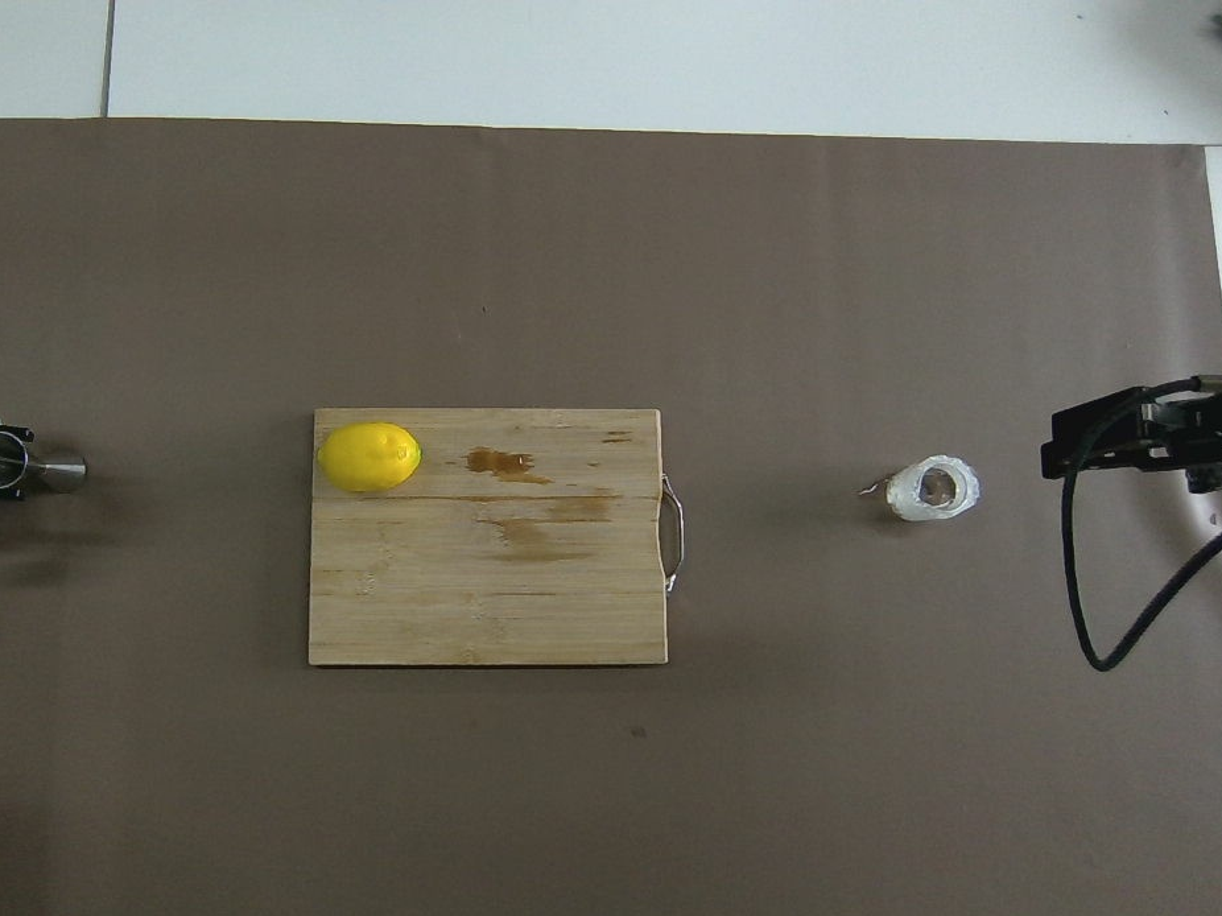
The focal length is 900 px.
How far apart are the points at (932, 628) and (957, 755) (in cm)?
11.9
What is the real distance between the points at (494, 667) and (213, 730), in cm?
27.0
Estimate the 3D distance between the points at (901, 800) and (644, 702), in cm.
25.5
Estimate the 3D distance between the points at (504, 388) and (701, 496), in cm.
22.0
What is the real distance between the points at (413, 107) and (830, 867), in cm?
84.4
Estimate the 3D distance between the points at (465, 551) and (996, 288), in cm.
59.9
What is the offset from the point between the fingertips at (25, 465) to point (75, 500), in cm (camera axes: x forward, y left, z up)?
9.2, -0.1, -3.3
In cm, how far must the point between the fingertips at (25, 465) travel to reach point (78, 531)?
10.9
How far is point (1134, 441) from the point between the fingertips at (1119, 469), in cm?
11.3
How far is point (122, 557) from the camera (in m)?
0.86
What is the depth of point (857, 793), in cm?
84.6
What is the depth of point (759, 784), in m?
0.85
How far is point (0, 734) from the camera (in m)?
0.83
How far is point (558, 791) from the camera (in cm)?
84.5
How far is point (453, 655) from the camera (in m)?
0.85
